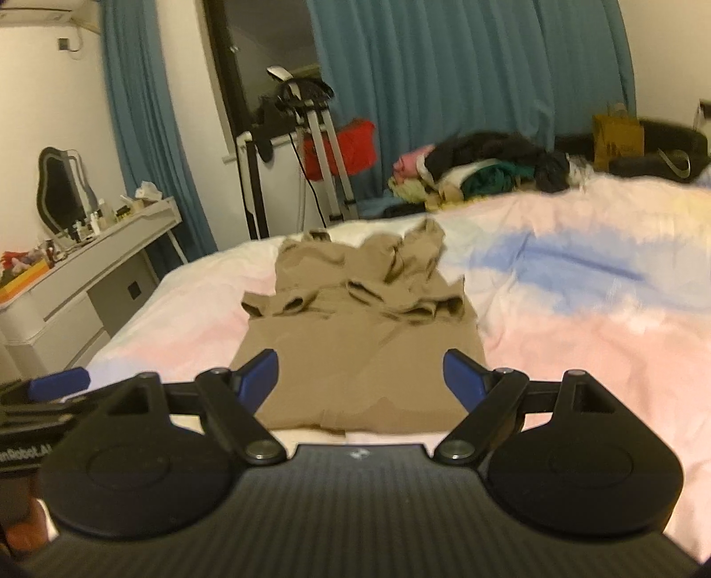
- Find the depth of the spot at pixel (632, 248). (in cm)
- About 39.7 cm
- depth check: the spot at pixel (568, 254) beyond the spot at pixel (275, 417)?
- Yes
- Is the spot at pixel (361, 309) nearer to the camera than the spot at pixel (434, 359), or the other way round?
- The spot at pixel (434, 359)
- Is the spot at pixel (581, 347) in front of the spot at pixel (617, 230), as seen from the camera?
- Yes
- How far is the spot at pixel (275, 417) to the spot at pixel (361, 309)? (in cm)
- About 17.8 cm
- Find the real distance, not the image one, between the spot at pixel (581, 347) and the spot at pixel (617, 230). (in cm)
- About 30.4 cm
